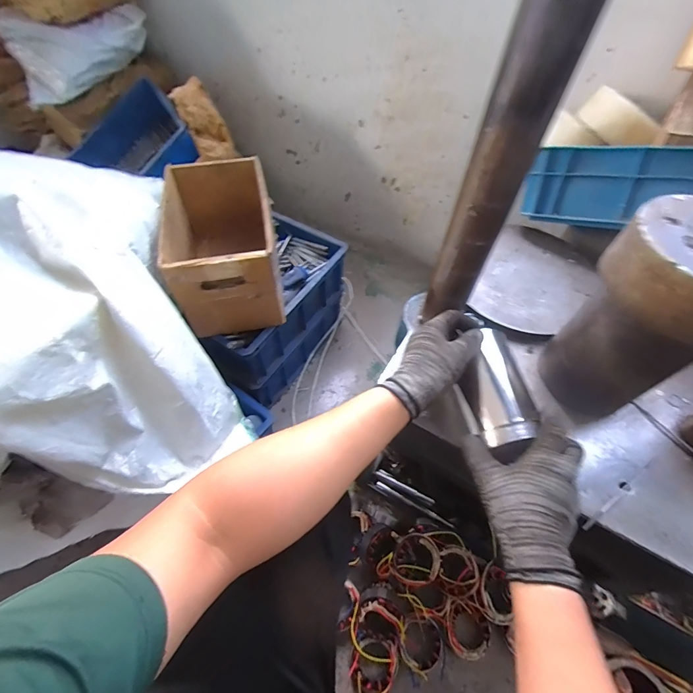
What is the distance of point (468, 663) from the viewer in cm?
70.1

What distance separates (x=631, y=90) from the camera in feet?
2.420

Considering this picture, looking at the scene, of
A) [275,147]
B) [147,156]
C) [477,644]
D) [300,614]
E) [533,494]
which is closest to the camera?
[533,494]

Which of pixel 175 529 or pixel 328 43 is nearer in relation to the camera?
pixel 175 529

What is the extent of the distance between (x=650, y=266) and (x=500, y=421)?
21.2 centimetres

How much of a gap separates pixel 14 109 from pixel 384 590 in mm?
1866

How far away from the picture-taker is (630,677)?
595 millimetres

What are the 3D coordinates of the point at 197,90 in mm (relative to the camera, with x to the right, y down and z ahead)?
(-395, -680, 976)

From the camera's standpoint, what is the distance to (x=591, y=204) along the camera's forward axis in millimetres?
623

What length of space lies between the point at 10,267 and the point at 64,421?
0.261 meters

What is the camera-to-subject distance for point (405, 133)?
3.350 feet

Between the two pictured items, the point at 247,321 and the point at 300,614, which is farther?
the point at 247,321

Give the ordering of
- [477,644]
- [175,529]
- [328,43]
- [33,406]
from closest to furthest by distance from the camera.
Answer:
[175,529], [33,406], [477,644], [328,43]

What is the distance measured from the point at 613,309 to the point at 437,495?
55.9 cm

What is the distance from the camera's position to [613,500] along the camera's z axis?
0.458 metres

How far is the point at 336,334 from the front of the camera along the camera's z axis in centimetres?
114.6

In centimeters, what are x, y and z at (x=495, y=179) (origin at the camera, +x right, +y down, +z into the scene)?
(15.5, -17.5, 38.4)

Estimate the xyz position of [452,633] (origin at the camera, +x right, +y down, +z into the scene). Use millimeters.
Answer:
(205, 552, 707)

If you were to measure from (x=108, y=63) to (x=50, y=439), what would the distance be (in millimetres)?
1118

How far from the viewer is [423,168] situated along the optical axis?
41.51 inches

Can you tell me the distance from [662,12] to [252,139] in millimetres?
1061

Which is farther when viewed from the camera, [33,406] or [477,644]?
[477,644]

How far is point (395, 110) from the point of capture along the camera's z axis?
0.990m
